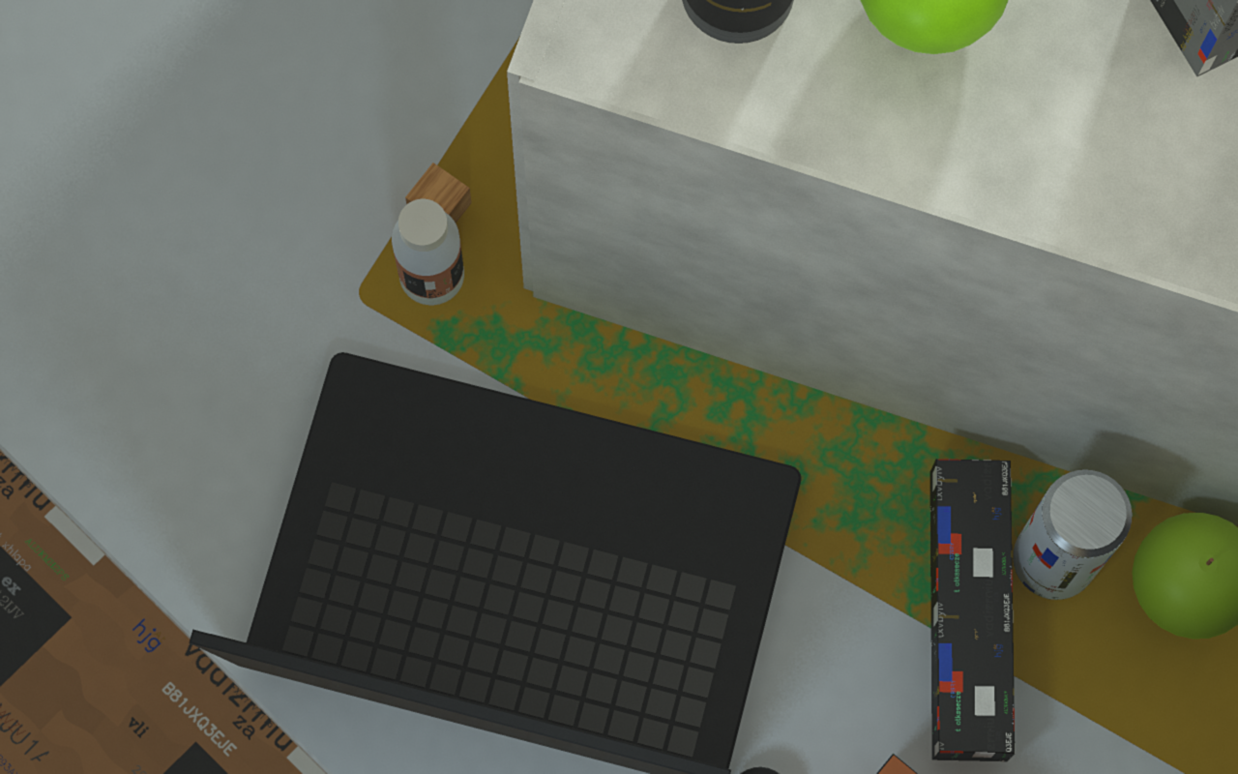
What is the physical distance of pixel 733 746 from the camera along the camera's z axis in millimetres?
1809

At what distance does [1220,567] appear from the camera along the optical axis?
1.779m

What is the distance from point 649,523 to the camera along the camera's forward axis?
1844 mm

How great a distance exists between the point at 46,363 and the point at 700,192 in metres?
0.508

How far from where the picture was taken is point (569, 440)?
185.8 cm

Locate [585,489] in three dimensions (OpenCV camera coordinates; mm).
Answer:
(-21, 64, 1850)

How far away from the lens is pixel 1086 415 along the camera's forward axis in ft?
5.733

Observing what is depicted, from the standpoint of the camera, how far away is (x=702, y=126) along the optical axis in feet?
5.010

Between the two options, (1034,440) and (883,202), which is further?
(1034,440)

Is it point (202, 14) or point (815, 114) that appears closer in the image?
point (815, 114)

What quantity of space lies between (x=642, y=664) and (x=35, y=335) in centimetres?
44.7

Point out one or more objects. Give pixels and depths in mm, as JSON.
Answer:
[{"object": "laptop", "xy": [522, 570], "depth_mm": 1836}, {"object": "can", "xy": [1072, 534], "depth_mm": 1720}]

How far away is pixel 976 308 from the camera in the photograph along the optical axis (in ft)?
5.349

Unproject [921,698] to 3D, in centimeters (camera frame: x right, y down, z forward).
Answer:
(18.9, 19.4, 182.9)

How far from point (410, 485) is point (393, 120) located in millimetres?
251

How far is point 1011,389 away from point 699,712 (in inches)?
10.99

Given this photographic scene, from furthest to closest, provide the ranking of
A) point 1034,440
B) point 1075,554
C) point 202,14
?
point 202,14 → point 1034,440 → point 1075,554

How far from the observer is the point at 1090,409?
5.691 feet
